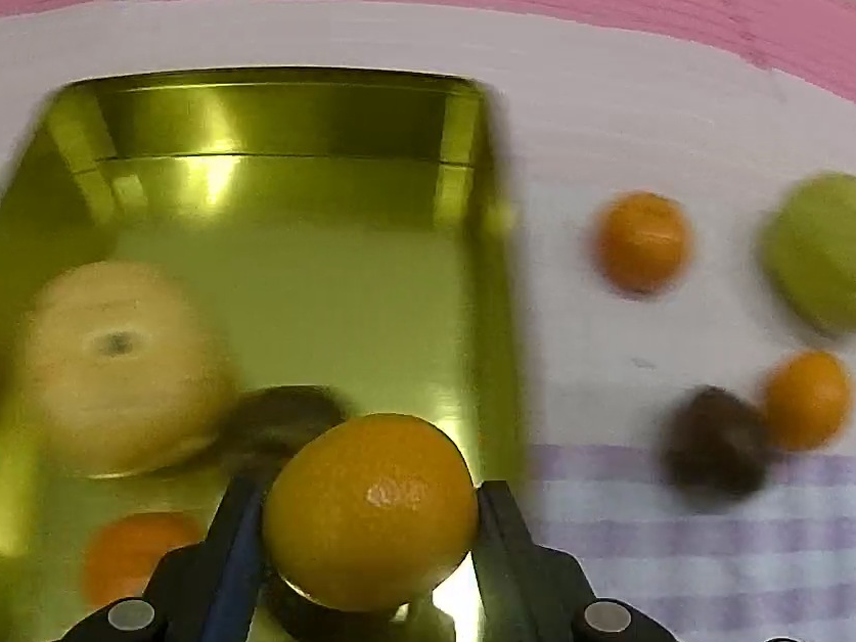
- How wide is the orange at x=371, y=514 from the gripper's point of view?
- 3.8 cm.
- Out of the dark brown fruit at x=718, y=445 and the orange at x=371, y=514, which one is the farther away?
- The dark brown fruit.
